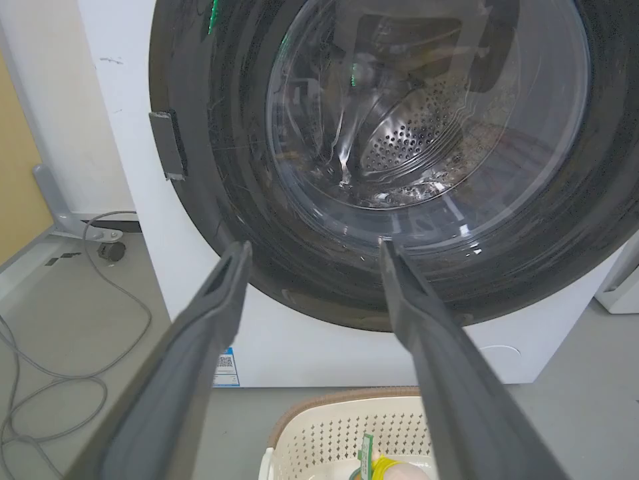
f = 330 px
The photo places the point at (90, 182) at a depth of 91.7 centimetres.
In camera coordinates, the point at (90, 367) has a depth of 63.3 centimetres.
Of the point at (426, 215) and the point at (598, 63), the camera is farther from the point at (426, 215).
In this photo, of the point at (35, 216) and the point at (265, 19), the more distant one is the point at (35, 216).
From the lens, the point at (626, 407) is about 56.7 centimetres away.
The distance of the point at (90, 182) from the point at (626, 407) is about 136.0 centimetres.
